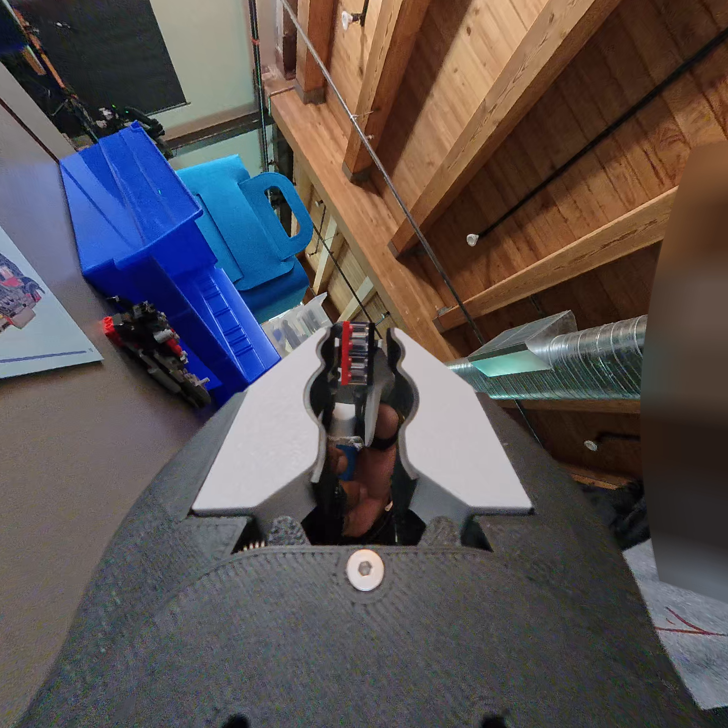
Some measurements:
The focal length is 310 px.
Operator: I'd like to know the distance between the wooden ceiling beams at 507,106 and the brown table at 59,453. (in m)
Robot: 2.88 m
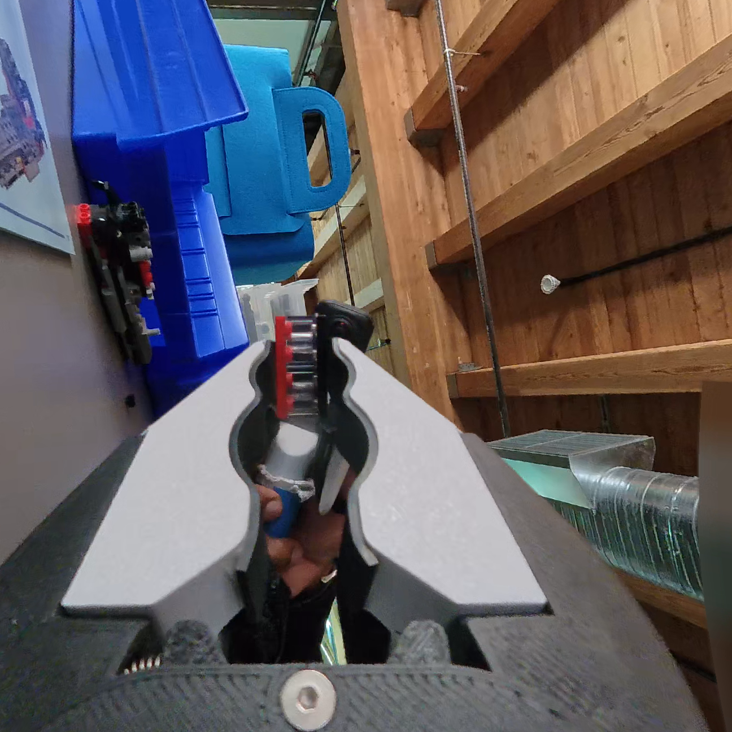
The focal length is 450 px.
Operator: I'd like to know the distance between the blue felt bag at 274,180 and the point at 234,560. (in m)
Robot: 0.69 m
